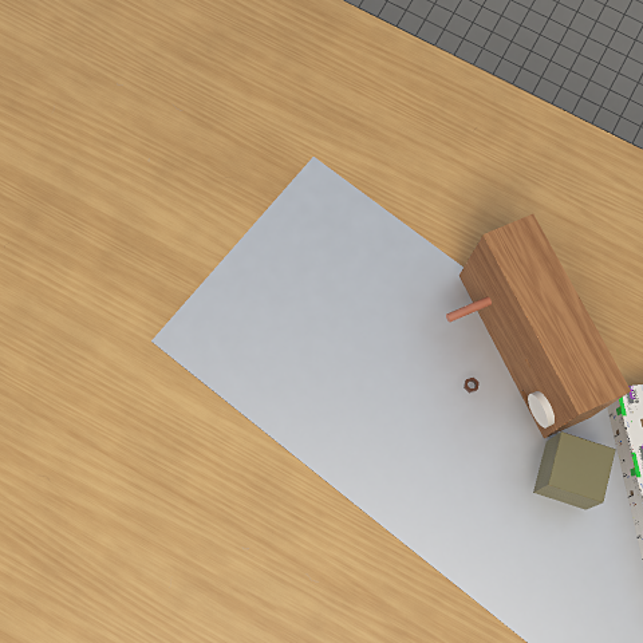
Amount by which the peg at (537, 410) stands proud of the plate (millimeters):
7 millimeters
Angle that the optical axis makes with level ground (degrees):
72 degrees
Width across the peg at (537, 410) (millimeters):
34 millimeters
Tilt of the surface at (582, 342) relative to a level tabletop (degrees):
0 degrees
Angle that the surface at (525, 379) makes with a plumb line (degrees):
0 degrees
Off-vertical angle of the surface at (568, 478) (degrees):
90 degrees
